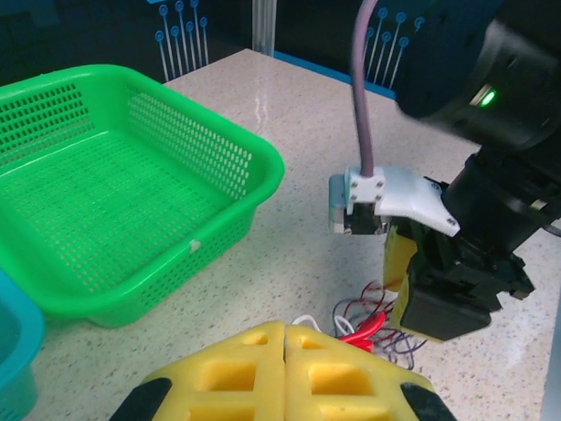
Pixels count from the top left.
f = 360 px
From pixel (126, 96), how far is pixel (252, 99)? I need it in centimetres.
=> 23.2 cm
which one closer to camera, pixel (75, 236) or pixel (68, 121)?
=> pixel (75, 236)
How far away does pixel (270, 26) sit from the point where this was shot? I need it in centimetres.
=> 81.6 cm
